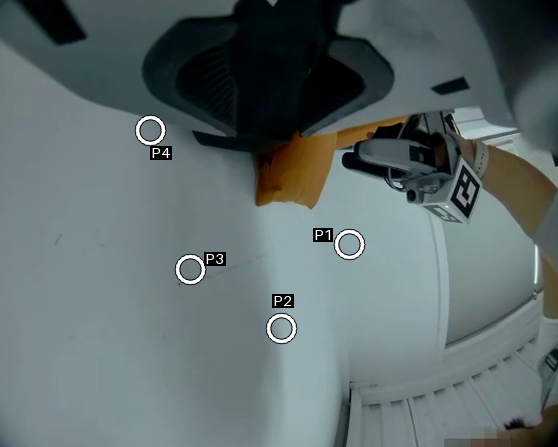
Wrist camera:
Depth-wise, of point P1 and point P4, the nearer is point P4.
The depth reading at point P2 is 12.4 in.
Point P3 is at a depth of 6.0 in.
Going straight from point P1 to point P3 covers 49.8 in.
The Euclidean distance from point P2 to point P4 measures 16.0 in.
